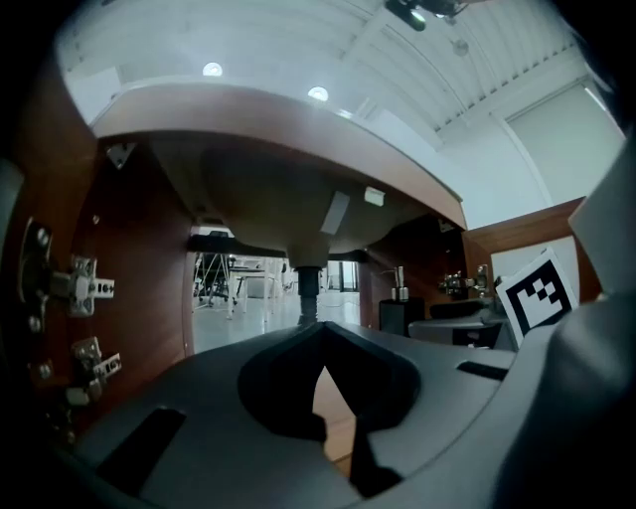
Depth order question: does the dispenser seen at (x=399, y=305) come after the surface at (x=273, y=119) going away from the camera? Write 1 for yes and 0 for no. 1
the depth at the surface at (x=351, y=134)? 122 mm
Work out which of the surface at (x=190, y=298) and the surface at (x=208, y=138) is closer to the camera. The surface at (x=208, y=138)
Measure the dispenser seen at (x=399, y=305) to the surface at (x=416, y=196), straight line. 163 mm
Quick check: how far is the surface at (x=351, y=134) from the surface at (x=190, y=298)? 485 mm
